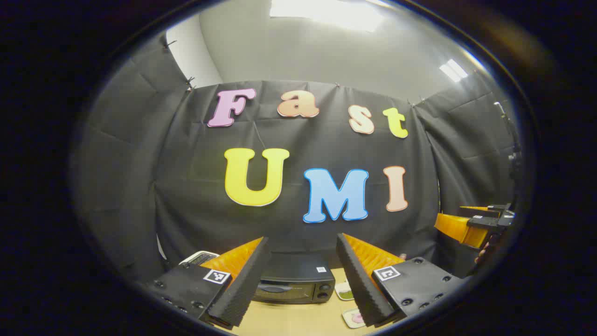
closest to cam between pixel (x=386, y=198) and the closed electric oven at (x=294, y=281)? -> The closed electric oven at (x=294, y=281)
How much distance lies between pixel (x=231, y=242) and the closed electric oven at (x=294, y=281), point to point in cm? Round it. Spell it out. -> Forty-six centimetres
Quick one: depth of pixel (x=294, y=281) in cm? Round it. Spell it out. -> Thirty-six centimetres
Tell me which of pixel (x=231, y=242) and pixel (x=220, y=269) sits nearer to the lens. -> Pixel (x=220, y=269)
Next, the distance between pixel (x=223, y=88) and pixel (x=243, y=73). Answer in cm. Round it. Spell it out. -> One hundred eighty-two centimetres
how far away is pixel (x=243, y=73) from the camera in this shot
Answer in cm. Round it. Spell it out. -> Two hundred two centimetres
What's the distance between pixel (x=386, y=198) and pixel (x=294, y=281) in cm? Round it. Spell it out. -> Seventy-one centimetres
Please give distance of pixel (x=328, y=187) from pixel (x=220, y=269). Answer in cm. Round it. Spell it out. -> Seventy-one centimetres
